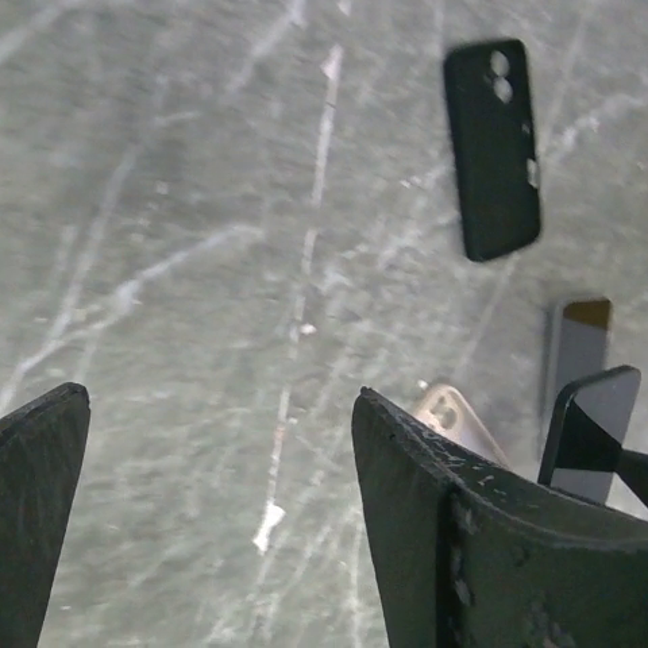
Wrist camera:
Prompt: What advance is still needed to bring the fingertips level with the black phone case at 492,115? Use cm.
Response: 30.4 centimeters

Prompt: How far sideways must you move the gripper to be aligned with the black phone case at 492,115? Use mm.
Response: right by 184 millimeters

